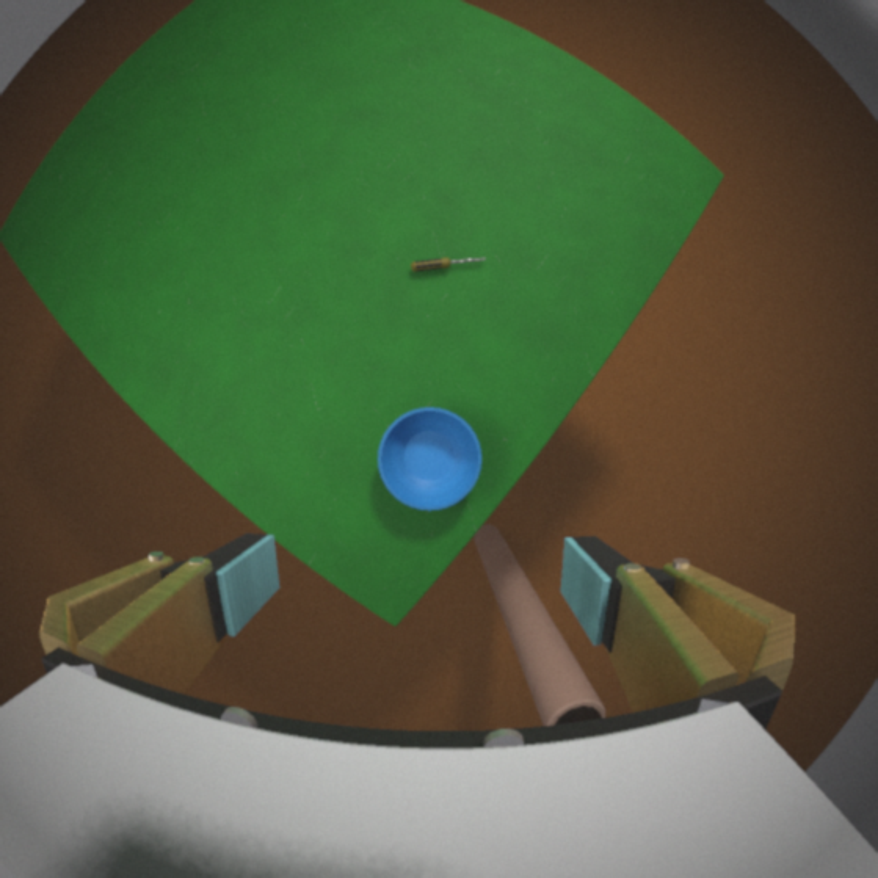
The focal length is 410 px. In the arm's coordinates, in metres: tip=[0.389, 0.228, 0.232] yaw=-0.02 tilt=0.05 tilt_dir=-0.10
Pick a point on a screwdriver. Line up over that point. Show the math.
Screwdriver: pixel (436, 264)
Going straight down, the gripper lands at: (422, 458)
Gap right in the picture ≈ 0.017 m
Gap up in the picture ≈ 0.212 m
Picture right, in the arm's axes = (cos(yaw), sin(yaw)) = (cos(-0.02), sin(-0.02)) = (1.000, -0.020)
Picture up, in the arm's axes = (-sin(yaw), cos(yaw)) = (0.020, 1.000)
Move = gap right * picture right + gap up * picture up = 0.017 * (1.000, -0.020) + 0.212 * (0.020, 1.000) = (0.021, 0.212) m
Goal = tip + move = (0.389, 0.228) + (0.021, 0.212) = (0.410, 0.440) m
Length of the move = sqrt(0.021^2 + 0.212^2) = 0.213 m
Lined up to begin with (within 0.02 m)? 0.213 >= 0.02, so no
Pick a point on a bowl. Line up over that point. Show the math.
Bowl: pixel (430, 458)
Going straight down, the gripper lands at: (422, 458)
Gap right in the picture ≈ 0.009 m
Gap up in the picture ≈ -0.001 m
Picture right, in the arm's axes = (cos(yaw), sin(yaw)) = (cos(-0.02), sin(-0.02)) = (1.000, -0.020)
Picture up, in the arm's axes = (-sin(yaw), cos(yaw)) = (0.020, 1.000)
Move = gap right * picture right + gap up * picture up = 0.009 * (1.000, -0.020) + (-0.001) * (0.020, 1.000) = (0.009, -0.001) m
Goal = tip + move = (0.389, 0.228) + (0.009, -0.001) = (0.398, 0.227) m
Length of the move = sqrt(0.009^2 + (-0.001)^2) = 0.009 m
Lined up to begin with (within 0.02 m)? 0.009 < 0.02, so yes
